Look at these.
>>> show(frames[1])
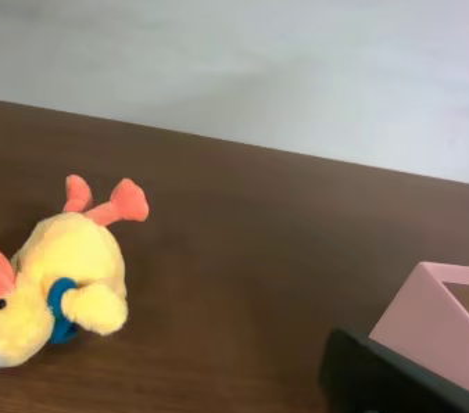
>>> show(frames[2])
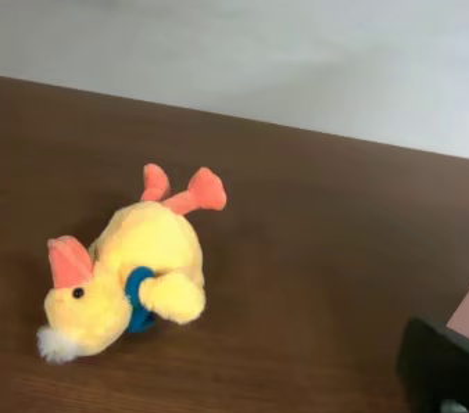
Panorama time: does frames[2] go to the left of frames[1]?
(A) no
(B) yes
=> B
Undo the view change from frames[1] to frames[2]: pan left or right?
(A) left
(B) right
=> B
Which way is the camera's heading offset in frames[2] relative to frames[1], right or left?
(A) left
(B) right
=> A
